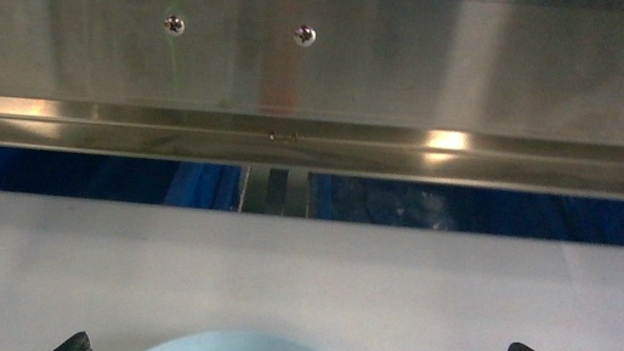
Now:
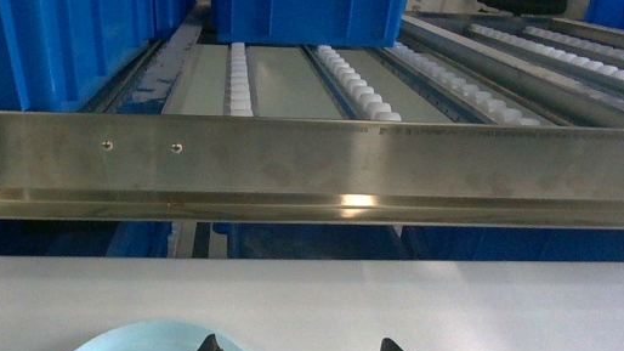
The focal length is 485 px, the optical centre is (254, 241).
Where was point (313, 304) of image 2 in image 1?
[486, 314]
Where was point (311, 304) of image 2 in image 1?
[482, 313]
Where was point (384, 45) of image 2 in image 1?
out of view
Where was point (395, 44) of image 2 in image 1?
out of view
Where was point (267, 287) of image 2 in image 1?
[410, 276]
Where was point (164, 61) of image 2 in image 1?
out of view
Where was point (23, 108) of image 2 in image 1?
out of view
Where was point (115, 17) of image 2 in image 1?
out of view
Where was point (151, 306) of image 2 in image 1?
[231, 294]
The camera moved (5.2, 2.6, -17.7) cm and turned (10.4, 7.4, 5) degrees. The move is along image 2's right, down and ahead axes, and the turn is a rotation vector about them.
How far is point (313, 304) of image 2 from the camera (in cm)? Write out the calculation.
In image 1: (486, 314)
Lens distortion: small
With the camera's turn undone = (486, 314) rotated by (-10.4, -7.4, -5) degrees = (430, 383)
Disparity in x = 430 - 313 = 117 px
Pixels from centre = 430 - 254 = 176 px
Depth = (focal length · move right - pixels from centre · move ahead) / disparity = (485 · 5.2 - 176 · (-17.7)) / 117 = (2522 - (-3115.2)) / 117 = 5637.2 / 117 = 48.2 cm
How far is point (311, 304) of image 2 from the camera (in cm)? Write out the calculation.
In image 1: (482, 313)
Lens distortion: small
With the camera's turn undone = (482, 313) rotated by (-10.4, -7.4, -5) degrees = (426, 383)
Disparity in x = 426 - 311 = 115 px
Pixels from centre = 426 - 254 = 172 px
Depth = (focal length · move right - pixels from centre · move ahead) / disparity = (485 · 5.2 - 172 · (-17.7)) / 115 = (2522 - (-3044.4)) / 115 = 5566.4 / 115 = 48.4 cm
